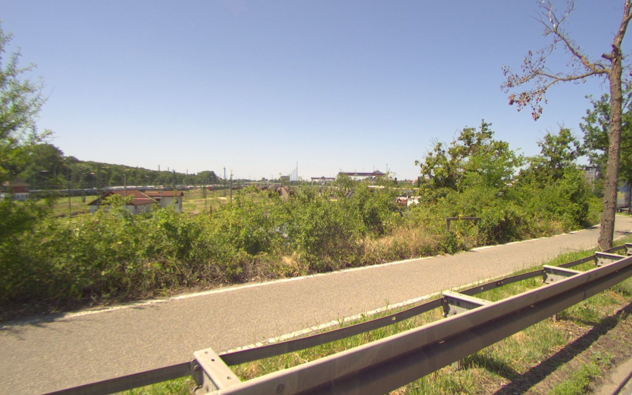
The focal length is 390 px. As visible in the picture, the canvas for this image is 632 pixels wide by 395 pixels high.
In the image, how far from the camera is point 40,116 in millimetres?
5132

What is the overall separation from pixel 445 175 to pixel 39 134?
1590 cm

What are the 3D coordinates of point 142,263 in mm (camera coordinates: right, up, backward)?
(-2179, -797, -4974)

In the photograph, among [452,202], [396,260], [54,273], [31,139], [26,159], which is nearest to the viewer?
[26,159]

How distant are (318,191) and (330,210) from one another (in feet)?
3.57

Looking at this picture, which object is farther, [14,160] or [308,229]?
[308,229]

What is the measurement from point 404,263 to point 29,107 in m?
6.21

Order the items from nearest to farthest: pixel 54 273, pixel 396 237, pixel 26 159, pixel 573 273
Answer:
pixel 26 159, pixel 54 273, pixel 573 273, pixel 396 237

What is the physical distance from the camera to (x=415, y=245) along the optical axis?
844 cm

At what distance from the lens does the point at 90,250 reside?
5.12m

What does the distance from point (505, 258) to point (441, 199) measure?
28.4ft

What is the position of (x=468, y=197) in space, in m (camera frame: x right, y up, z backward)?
(5.20, 0.01, -13.04)

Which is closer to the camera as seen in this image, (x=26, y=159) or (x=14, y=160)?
(x=26, y=159)

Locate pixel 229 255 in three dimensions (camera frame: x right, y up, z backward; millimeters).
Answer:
(-1271, -825, -5776)

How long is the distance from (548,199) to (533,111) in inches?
414

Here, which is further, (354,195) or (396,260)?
(354,195)

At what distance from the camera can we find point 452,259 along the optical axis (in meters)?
8.12

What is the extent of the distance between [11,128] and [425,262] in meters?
6.86

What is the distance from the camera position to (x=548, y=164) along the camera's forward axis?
94.8ft

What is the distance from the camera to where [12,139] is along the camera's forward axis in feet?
16.2

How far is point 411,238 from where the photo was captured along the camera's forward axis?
880 cm

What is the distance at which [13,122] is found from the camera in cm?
456

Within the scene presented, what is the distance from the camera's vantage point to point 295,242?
22.6 feet
